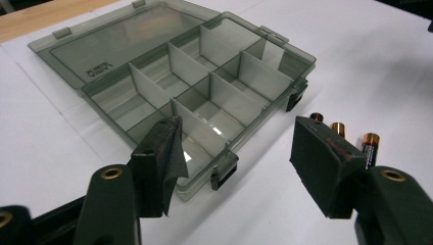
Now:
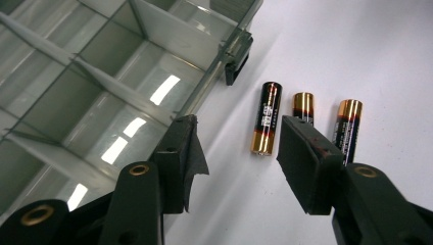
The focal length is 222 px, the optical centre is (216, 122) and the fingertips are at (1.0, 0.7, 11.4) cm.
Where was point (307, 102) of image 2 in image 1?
[341, 128]
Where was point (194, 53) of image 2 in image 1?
[268, 89]
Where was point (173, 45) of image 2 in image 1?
[255, 83]
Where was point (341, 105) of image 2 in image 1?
[364, 136]
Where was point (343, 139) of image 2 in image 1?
[366, 154]
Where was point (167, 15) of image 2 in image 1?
[261, 62]
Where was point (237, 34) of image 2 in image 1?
[299, 79]
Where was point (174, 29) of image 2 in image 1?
[261, 71]
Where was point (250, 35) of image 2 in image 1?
[306, 82]
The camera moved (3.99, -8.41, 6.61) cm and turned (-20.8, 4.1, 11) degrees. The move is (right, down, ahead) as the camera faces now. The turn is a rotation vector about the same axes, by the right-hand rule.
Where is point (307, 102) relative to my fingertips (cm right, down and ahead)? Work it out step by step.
In image 1: (341, 128)
Lens distortion: small
Without the rotation = (341, 128) rotated by (20.8, -4.1, -11) degrees = (320, 22)
Disparity in y = 22 - 102 = -80 px
Pixels from centre = 22 - 122 = -100 px
Depth = (focal length * move down - pixels from centre * move ahead) / disparity = (222 * (-8.41) - (-100) * 6.61) / (-80) = (-1867.02 - (-661)) / (-80) = -1206.02 / (-80) = 15.1 cm
Right of the camera = (x - centre x) * depth / focal length = (307 - 216) * 15.1 / 222 = 6.2 cm
Down from the camera = (y - centre y) * depth / focal length = (102 - 122) * 15.1 / 222 = -1.4 cm
Offset = (right, down, depth) - fingertips = (6.2, -1.4, 15.1) - (1.0, 0.7, 11.4) = (5.2, -2.1, 3.7) cm
Between the fingers? no
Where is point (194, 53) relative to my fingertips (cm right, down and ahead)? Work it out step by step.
In image 1: (268, 89)
Lens distortion: small
Without the rotation = (268, 89) rotated by (20.8, -4.1, -11) degrees = (241, -10)
Disparity in y = -10 - 53 = -63 px
Pixels from centre = -10 - 122 = -132 px
Depth = (focal length * move down - pixels from centre * move ahead) / disparity = (222 * (-8.41) - (-132) * 6.61) / (-63) = (-1867.02 - (-872.52)) / (-63) = -994.5 / (-63) = 15.8 cm
Right of the camera = (x - centre x) * depth / focal length = (194 - 216) * 15.8 / 222 = -1.6 cm
Down from the camera = (y - centre y) * depth / focal length = (53 - 122) * 15.8 / 222 = -4.9 cm
Offset = (right, down, depth) - fingertips = (-1.6, -4.9, 15.8) - (1.0, 0.7, 11.4) = (-2.6, -5.6, 4.4) cm
Between the fingers? no
